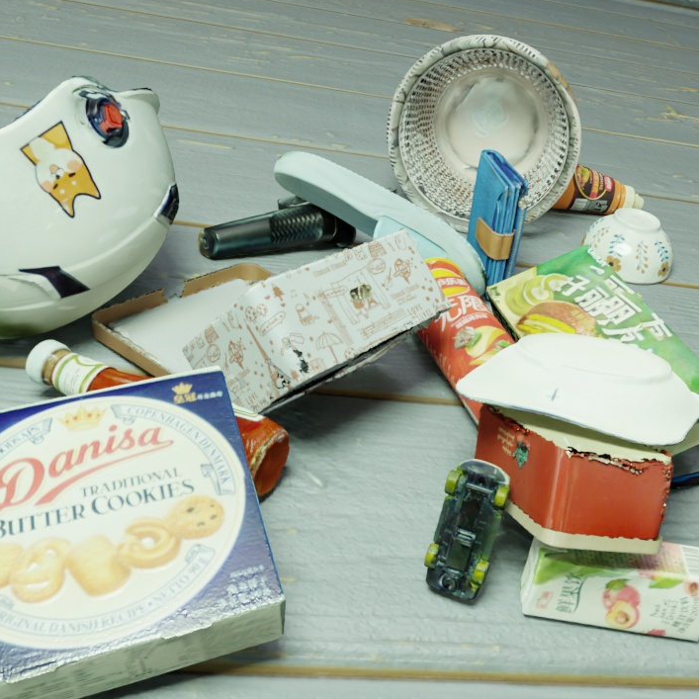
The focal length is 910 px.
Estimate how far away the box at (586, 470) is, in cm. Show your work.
Edge pixels: (474, 453), (669, 492)
Real size ≈ 13.8 cm
Size in the image = sqrt((669 - 474)^2 + (492 - 453)^2) = 199 px
Depth = focal length * real size / size in the image = 910 * 13.8 / 199 = 63.1 cm
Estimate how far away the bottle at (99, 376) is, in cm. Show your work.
Edge pixels: (39, 342), (282, 467)
Real size ≈ 19.8 cm
Size in the image = sqrt((282 - 39)^2 + (467 - 342)^2) = 273 px
Depth = focal length * real size / size in the image = 910 * 19.8 / 273 = 66.0 cm
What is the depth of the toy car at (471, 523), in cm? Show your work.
Edge pixels: (484, 461), (447, 597)
Real size ≈ 9.3 cm
Size in the image = sqrt((484 - 447)^2 + (597 - 461)^2) = 141 px
Depth = focal length * real size / size in the image = 910 * 9.3 / 141 = 60.0 cm
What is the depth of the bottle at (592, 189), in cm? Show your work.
Edge pixels: (571, 178), (642, 207)
Real size ≈ 10.3 cm
Size in the image = sqrt((642 - 571)^2 + (207 - 178)^2) = 77 px
Depth = focal length * real size / size in the image = 910 * 10.3 / 77 = 121.7 cm
